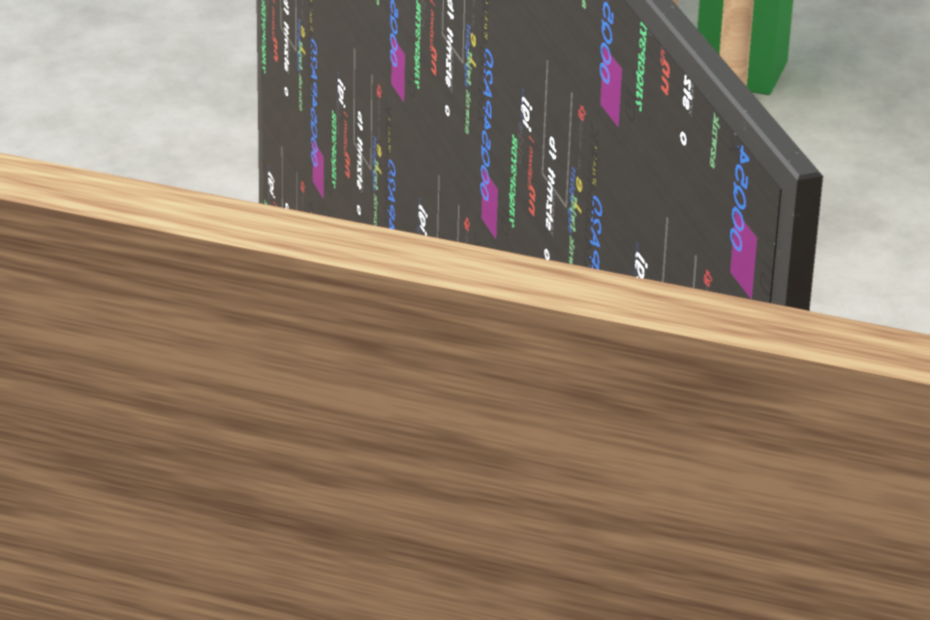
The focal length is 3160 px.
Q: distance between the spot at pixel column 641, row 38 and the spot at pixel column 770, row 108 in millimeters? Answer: 2539
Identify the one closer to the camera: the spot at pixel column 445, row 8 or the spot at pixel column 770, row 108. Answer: spot at pixel column 445, row 8
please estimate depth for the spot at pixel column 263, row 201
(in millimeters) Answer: 1479
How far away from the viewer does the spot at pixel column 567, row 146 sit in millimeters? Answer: 1061
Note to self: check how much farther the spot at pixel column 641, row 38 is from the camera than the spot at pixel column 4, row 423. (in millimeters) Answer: 180
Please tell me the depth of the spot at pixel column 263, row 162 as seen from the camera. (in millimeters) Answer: 1466
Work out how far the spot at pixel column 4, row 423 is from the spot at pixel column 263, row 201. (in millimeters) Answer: 685
